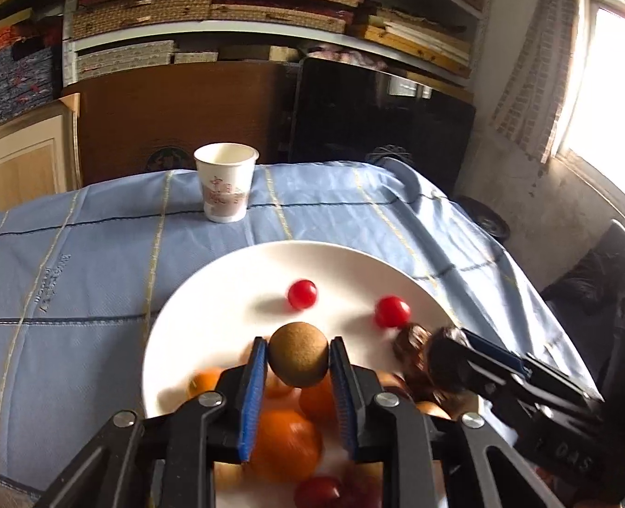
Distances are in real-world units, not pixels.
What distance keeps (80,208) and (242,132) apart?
84.1 cm

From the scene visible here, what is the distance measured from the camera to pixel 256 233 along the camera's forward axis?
33.7cm

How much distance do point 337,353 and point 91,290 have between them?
0.843 feet

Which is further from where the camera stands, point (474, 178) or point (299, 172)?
point (474, 178)

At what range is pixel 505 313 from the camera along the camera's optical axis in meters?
0.30

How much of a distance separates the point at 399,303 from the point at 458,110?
138.4cm

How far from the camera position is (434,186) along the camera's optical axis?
507 mm

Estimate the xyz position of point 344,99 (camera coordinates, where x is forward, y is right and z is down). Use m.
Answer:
(1.009, 0.130, -0.612)

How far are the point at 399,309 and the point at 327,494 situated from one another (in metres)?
0.16

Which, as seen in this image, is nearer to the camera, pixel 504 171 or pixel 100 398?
pixel 100 398

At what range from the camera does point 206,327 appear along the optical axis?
0.21 meters

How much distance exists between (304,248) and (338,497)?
21.3 cm

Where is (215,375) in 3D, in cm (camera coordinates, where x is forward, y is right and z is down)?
(15.2, -5.7, 7.2)

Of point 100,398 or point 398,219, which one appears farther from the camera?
point 398,219

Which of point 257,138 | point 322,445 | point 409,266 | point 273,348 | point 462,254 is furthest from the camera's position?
point 257,138

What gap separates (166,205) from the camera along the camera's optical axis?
0.35m

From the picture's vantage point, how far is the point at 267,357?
113 mm

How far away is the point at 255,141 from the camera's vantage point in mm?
1083

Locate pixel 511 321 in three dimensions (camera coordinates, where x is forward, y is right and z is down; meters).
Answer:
(0.294, 0.257, 0.080)

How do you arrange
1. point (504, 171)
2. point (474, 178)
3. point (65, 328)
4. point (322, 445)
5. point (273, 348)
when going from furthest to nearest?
point (474, 178) > point (504, 171) > point (65, 328) > point (322, 445) > point (273, 348)

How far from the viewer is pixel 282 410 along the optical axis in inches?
5.81

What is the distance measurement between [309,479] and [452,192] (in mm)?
1636

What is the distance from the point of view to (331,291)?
27.1 centimetres
